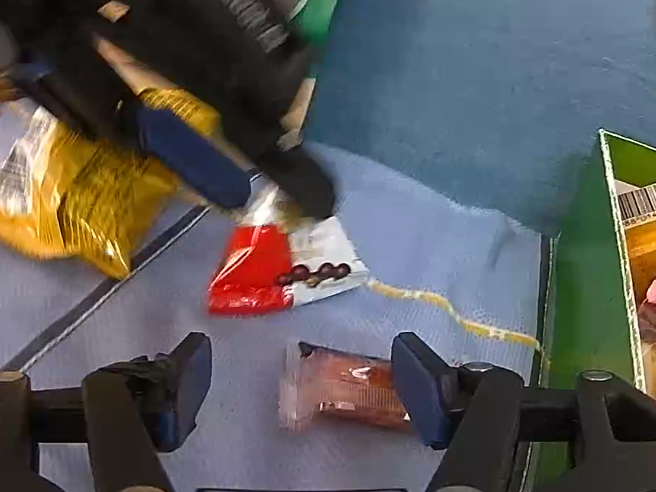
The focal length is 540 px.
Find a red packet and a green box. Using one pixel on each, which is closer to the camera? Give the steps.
Red packet: pixel (282, 260), depth ≈ 20.0 cm
Green box: pixel (593, 330), depth ≈ 15.5 cm
Comparison: 15.5 < 20.0
Answer: green box
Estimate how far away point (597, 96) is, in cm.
26.3
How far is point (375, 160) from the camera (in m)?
0.323
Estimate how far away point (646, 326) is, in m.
0.163
